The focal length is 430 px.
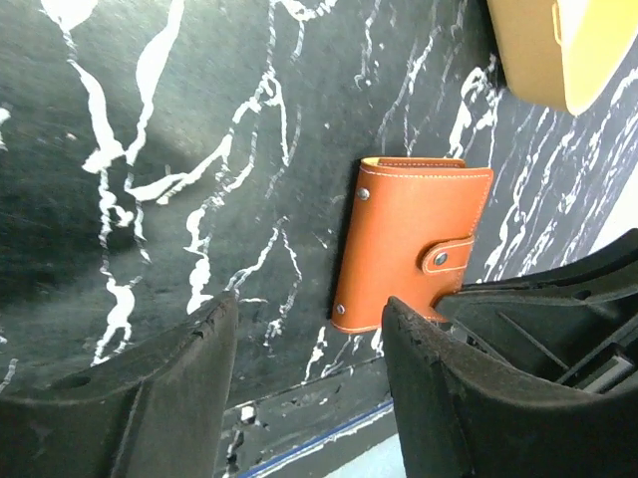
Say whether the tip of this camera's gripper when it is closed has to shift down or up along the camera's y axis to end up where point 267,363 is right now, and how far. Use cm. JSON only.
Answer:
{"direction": "down", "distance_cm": 5.3}

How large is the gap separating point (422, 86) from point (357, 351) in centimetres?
18.4

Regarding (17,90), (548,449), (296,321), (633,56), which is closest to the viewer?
(548,449)

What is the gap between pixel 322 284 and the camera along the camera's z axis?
0.811 ft

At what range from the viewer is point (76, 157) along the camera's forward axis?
0.13m

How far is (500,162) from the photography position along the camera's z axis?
1.082ft

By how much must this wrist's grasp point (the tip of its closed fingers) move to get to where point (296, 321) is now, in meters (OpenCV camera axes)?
(-0.009, 0.028, 0.097)

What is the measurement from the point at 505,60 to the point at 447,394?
0.775 ft

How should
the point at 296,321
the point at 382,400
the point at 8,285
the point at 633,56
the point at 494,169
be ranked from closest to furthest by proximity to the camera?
the point at 8,285
the point at 296,321
the point at 494,169
the point at 382,400
the point at 633,56

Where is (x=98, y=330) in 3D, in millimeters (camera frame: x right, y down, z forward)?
(-85, 35, 164)

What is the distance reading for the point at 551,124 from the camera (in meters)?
0.36

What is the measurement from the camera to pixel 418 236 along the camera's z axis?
24.1 cm

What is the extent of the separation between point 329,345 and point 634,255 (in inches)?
7.03

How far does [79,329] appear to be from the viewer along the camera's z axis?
0.520 ft

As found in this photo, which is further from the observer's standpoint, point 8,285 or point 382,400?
point 382,400

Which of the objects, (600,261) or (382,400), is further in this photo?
(382,400)

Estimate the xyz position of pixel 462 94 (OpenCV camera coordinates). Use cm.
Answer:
(8.4, -8.5, 25.5)

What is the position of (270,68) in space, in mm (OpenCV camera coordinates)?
(-18, -65, 164)

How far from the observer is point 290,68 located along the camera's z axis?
0.556ft

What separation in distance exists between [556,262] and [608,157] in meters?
0.14

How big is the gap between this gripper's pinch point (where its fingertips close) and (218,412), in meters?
0.05

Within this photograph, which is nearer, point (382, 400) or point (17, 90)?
point (17, 90)

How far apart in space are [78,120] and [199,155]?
0.140 ft

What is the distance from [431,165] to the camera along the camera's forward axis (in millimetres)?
237

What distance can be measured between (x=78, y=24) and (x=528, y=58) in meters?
0.22

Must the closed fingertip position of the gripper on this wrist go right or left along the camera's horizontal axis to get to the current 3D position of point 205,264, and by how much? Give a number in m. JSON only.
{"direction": "left", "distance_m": 0.045}

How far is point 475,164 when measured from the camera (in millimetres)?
303
